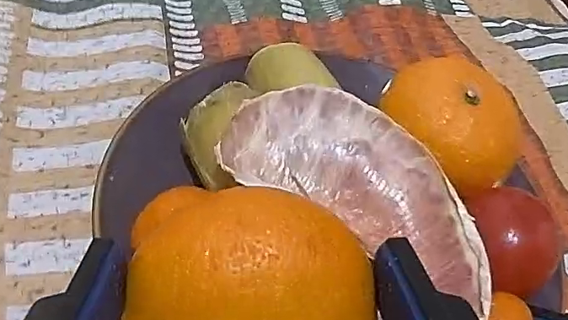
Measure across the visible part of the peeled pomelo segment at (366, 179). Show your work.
Actual size ≈ 9.0 cm
Opposite edges: (239, 107), (483, 245)
Size in pixels = √((483 - 239)² + (245 - 107)²) = 280 px
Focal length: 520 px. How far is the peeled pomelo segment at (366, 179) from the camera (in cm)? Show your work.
Depth = focal length × actual size / size in pixels = 520 × 9.0 / 280 = 16.7 cm
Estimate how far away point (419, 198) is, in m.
0.15
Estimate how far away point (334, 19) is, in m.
0.31
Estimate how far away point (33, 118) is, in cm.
22.0
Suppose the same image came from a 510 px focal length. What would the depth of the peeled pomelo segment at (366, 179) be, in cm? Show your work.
Depth = focal length × actual size / size in pixels = 510 × 9.0 / 280 = 16.4 cm
